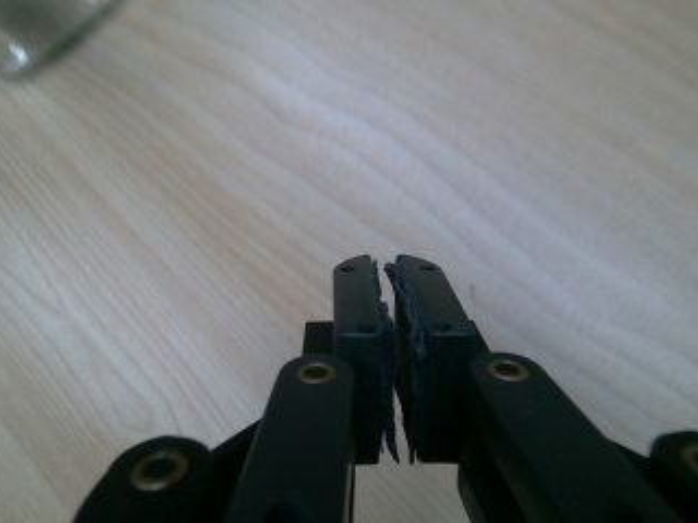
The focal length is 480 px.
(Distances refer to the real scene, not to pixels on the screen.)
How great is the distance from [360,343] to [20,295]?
155mm

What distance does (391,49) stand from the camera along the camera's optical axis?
0.613 ft

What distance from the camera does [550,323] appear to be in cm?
15.4

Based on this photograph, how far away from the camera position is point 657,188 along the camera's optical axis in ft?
0.54

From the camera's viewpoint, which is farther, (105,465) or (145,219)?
(145,219)

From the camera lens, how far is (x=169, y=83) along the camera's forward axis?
0.19 meters

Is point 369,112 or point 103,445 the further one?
point 369,112

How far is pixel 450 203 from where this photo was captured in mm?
168

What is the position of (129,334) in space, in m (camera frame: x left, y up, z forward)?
(0.076, -0.025, 0.164)

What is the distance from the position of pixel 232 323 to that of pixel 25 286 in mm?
81

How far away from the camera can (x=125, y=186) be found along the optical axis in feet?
0.59

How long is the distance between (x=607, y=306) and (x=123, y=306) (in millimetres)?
165

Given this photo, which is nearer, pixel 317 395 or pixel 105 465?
pixel 317 395

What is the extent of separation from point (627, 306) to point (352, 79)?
12.7 centimetres

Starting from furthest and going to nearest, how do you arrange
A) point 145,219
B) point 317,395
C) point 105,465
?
point 145,219 > point 105,465 > point 317,395

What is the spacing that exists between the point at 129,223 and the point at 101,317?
1.40 inches

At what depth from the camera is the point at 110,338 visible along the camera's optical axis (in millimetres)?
164

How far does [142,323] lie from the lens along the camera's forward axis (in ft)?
0.54

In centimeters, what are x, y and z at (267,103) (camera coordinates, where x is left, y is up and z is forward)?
(3.2, 6.2, 18.4)

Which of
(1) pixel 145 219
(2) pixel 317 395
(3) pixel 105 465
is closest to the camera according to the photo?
(2) pixel 317 395

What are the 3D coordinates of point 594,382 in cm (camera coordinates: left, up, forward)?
(-7.7, -3.8, 14.9)

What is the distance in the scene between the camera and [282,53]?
0.19 meters

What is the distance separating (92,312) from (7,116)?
96 millimetres
